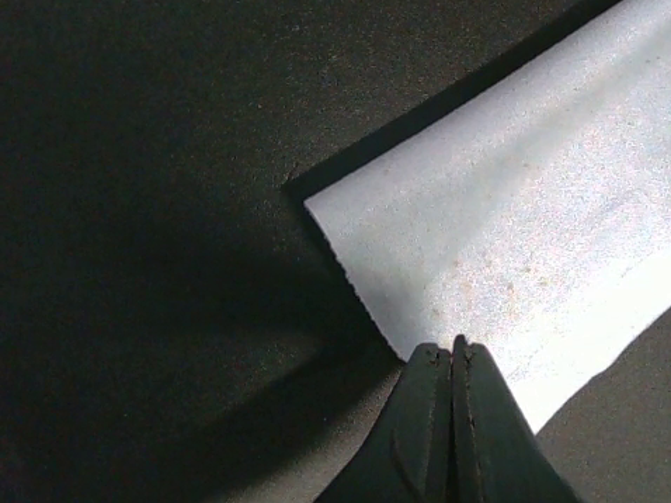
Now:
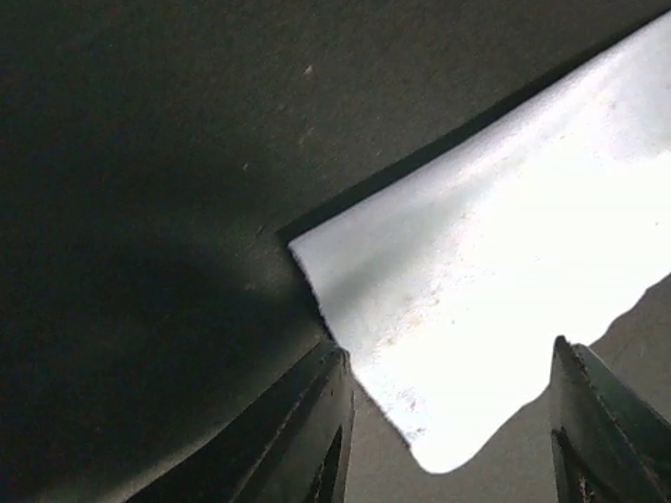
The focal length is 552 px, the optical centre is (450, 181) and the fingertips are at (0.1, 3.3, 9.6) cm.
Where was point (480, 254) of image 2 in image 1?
[544, 207]
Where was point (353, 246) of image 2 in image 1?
[385, 205]
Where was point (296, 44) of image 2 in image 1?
out of view
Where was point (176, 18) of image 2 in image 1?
out of view
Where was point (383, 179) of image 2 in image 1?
[422, 120]
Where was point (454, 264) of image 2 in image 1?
[512, 221]
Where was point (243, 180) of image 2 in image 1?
[259, 119]
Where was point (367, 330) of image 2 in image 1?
[406, 299]
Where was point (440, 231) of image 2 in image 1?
[494, 182]
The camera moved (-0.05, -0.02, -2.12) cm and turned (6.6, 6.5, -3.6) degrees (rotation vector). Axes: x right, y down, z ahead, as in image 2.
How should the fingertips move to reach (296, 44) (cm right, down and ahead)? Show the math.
Same point in image 1: out of view, so can't triangulate
Estimated depth ≈ 10.9 cm
Right of the camera = (x − centre x) × depth / focal length = (296 − 450) × 10.9 / 552 = -3.0 cm
Down from the camera = (y − centre y) × depth / focal length = (44 − 181) × 10.9 / 552 = -2.7 cm
From the fingertips = (right, down, depth) − fingertips = (-3.0, -2.7, 10.9) − (0.1, 3.3, 9.6) = (-3.1, -6.0, 1.3) cm
Would the fingertips close on that exact spot? no
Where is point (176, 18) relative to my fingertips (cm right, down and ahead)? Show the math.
Same point in image 1: out of view, so can't triangulate
Estimated depth ≈ 9.7 cm
Right of the camera = (x − centre x) × depth / focal length = (176 − 450) × 9.7 / 552 = -4.8 cm
Down from the camera = (y − centre y) × depth / focal length = (18 − 181) × 9.7 / 552 = -2.9 cm
From the fingertips = (right, down, depth) − fingertips = (-4.8, -2.9, 9.7) − (0.1, 3.3, 9.6) = (-4.9, -6.2, 0.1) cm
Would the fingertips close on that exact spot? no
